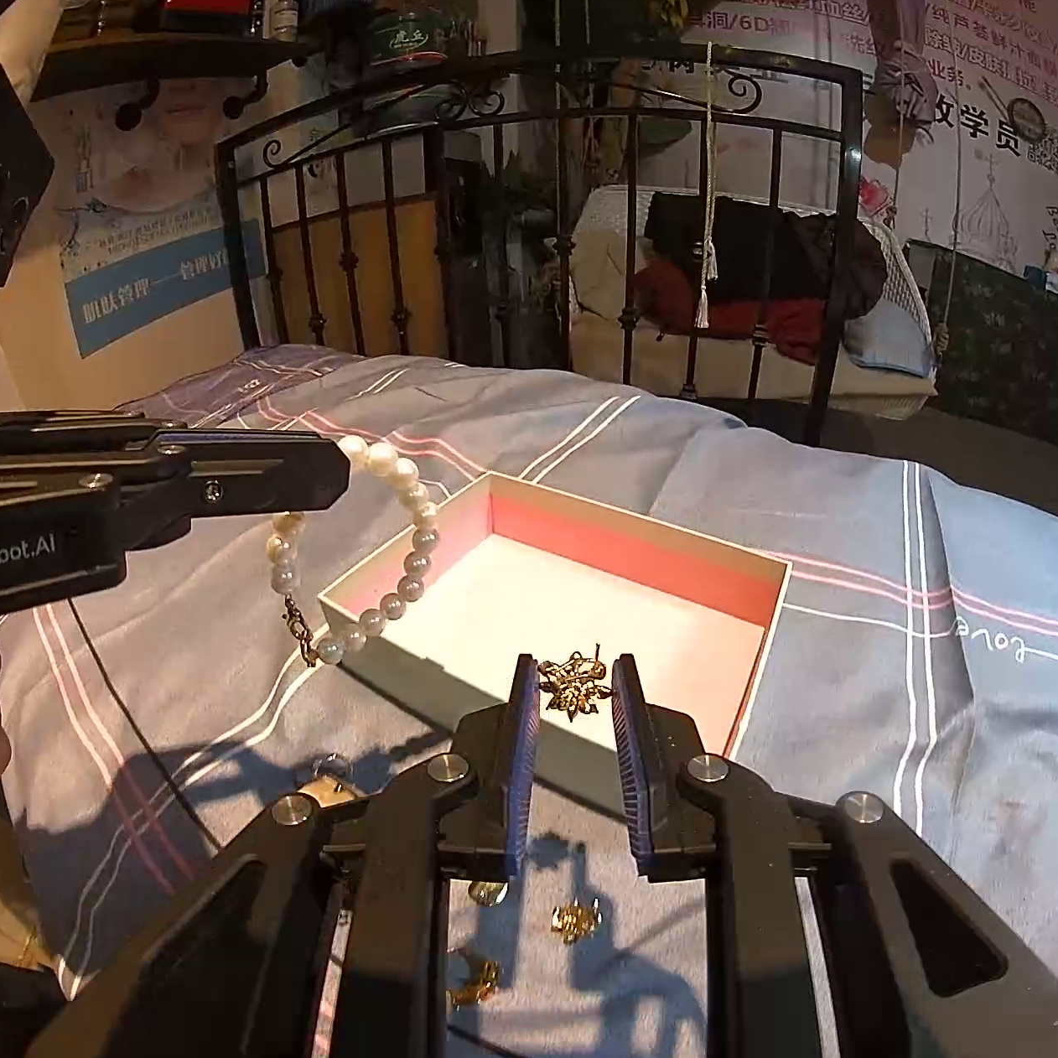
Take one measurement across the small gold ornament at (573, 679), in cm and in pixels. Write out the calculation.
True size ≈ 1.5 cm
Edge pixels: (567, 659), (584, 714)
Apparent size = √((584 − 567)² + (714 − 659)²) = 58 px
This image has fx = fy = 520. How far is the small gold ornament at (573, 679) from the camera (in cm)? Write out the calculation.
Distance from the camera = focal length × true size / apparent size = 520 × 1.5 / 58 = 13.4 cm
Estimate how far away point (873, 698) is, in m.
0.23
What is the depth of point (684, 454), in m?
0.43
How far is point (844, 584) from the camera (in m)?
0.31
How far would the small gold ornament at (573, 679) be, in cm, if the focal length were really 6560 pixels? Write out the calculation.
Distance from the camera = focal length × true size / apparent size = 6560 × 1.5 / 58 = 169.7 cm
